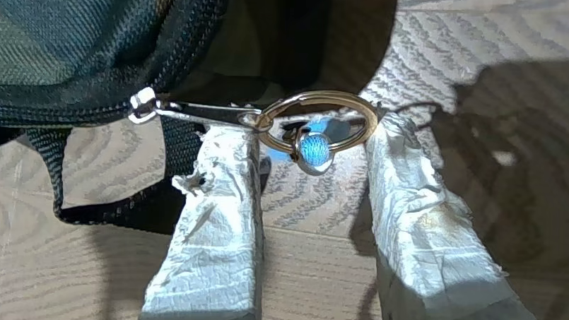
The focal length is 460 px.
Measured from the camera, the spot at pixel (172, 268) is 8.0 cm away.
The spot at pixel (283, 283) sits 28.9 cm from the camera.
From the lens, the spot at pixel (329, 236) is about 27.7 cm away.
The spot at pixel (524, 104) is more remote from the camera than the spot at pixel (420, 179) by 14.2 cm.
In camera coordinates, the spot at pixel (524, 191) has a depth of 24.5 cm.
